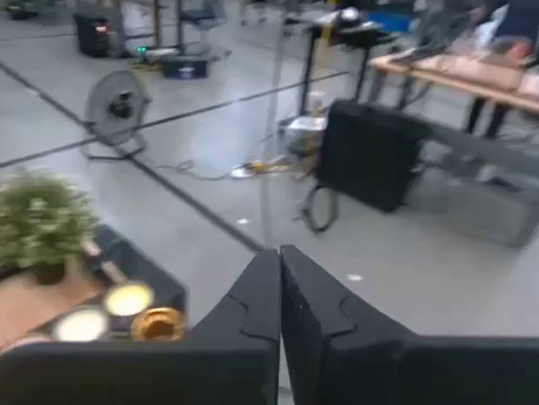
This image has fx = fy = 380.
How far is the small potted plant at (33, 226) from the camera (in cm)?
59.5
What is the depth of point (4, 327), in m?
0.62
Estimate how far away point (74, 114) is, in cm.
334.4
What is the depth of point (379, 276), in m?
1.98
